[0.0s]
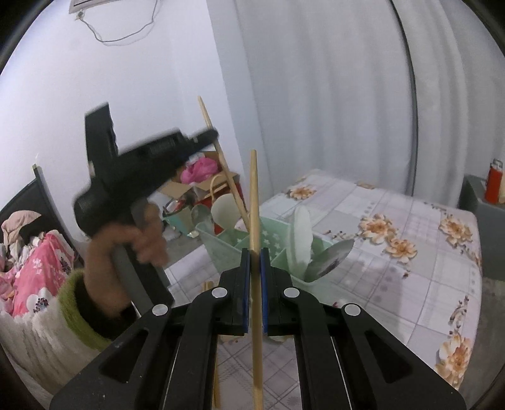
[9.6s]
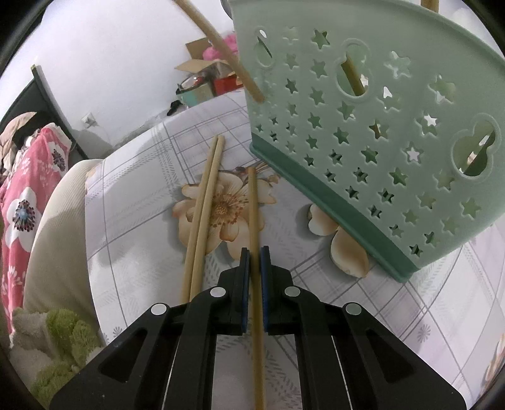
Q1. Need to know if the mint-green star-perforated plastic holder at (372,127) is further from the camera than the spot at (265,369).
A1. nope

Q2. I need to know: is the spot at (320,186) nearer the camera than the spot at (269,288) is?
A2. nope

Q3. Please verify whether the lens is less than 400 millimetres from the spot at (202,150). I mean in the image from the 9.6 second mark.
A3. yep

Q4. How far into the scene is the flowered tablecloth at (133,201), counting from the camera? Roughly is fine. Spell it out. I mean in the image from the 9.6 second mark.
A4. one hundred seventy-nine millimetres

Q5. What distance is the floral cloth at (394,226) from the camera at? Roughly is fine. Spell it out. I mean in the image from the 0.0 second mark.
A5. three hundred thirty-one millimetres

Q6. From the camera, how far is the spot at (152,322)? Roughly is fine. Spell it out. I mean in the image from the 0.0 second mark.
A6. fifty-seven millimetres

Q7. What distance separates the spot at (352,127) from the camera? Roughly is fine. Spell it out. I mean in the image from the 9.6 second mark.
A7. eighty-eight millimetres

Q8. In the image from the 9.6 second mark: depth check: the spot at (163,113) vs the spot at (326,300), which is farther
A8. the spot at (163,113)

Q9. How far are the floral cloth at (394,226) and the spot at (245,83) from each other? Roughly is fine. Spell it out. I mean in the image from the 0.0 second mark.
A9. one thousand sixteen millimetres

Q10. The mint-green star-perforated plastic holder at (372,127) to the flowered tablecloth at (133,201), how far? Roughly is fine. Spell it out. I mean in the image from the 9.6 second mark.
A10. two hundred twenty-one millimetres

